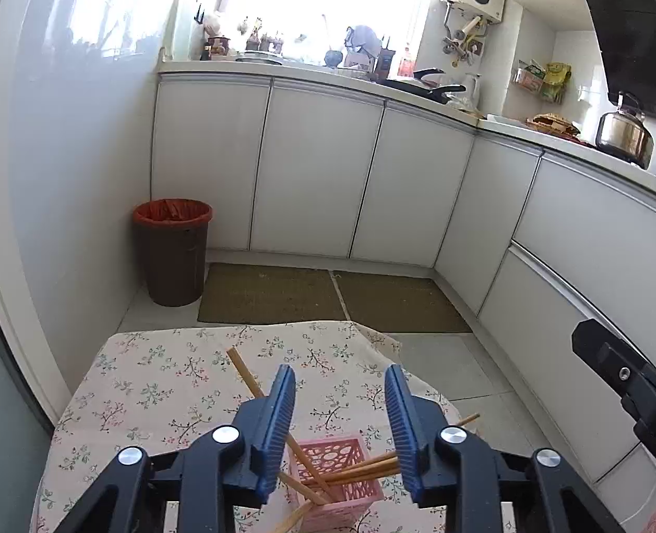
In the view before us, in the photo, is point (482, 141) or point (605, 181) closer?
point (605, 181)

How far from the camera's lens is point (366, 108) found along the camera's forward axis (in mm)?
1032

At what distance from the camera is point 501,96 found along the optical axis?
129.2 cm

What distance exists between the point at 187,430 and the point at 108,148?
0.713m

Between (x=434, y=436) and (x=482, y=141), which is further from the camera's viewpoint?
(x=482, y=141)

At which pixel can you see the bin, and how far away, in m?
[173, 252], 0.882 m

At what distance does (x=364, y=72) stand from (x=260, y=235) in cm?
91.8

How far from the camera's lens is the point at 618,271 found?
20.95 inches

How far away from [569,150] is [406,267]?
0.864m

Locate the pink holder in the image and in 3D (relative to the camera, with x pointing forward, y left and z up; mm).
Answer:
(336, 482), at (265, -7, -211)

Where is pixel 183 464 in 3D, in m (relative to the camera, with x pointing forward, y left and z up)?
(0.066, 0.038, -0.050)

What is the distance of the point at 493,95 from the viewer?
1343mm

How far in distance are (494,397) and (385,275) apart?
0.720m

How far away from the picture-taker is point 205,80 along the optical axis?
890 millimetres

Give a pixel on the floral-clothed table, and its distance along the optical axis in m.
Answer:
(143, 399), 0.376 m

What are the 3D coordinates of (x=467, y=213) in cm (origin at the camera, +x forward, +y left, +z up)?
(118.0, -54.8, 21.7)

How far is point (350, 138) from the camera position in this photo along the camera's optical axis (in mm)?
1079

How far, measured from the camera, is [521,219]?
2.922 ft

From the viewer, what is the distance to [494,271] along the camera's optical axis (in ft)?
3.298
